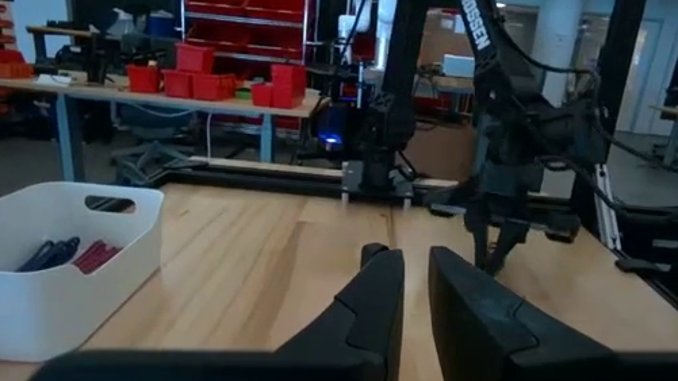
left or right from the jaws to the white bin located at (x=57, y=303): Left
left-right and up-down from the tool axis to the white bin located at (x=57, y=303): Left by 10.3 inches; down by 5.5 inches
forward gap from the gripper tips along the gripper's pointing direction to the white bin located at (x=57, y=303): 7.4 inches
